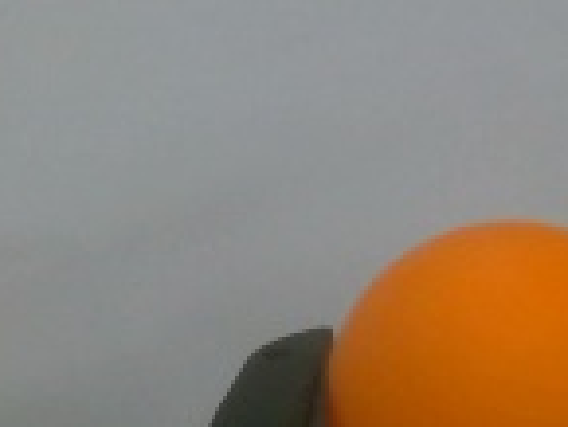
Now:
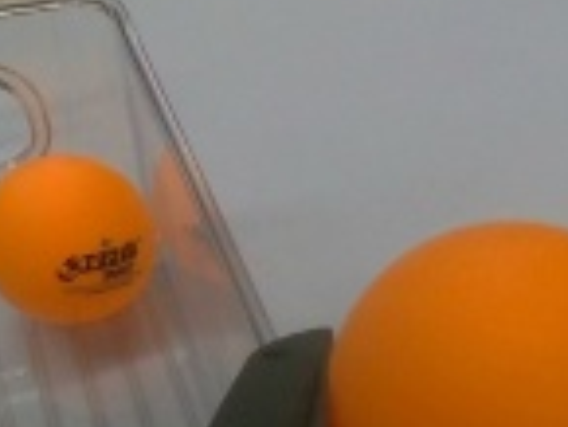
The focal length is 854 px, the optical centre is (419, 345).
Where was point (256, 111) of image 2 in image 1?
out of view
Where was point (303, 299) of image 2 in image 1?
[30, 355]
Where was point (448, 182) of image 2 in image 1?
[207, 196]
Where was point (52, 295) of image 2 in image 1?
out of view
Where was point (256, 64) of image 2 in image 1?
out of view
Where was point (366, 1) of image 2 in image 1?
out of view
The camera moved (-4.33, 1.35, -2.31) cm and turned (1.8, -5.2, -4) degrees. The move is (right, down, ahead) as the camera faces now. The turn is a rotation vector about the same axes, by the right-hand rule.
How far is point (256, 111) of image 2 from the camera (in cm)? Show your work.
In image 1: out of view, so can't triangulate
Estimated depth ≈ 27.0 cm
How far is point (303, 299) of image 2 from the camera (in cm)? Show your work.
In image 1: (30, 355)
Lens distortion: small
Corrected for the turn = (30, 355) rotated by (-1.8, 5.2, 4) degrees = (119, 357)
Shift in x = 119 - 303 = -184 px
Pixels from centre = 119 - 419 = -300 px
Depth = (focal length · move right - pixels from centre · move ahead) / shift = (854 · (-4.33) - (-300) · (-2.31)) / (-184) = (-3697.82 - 693) / (-184) = -4390.82 / (-184) = 23.9 cm
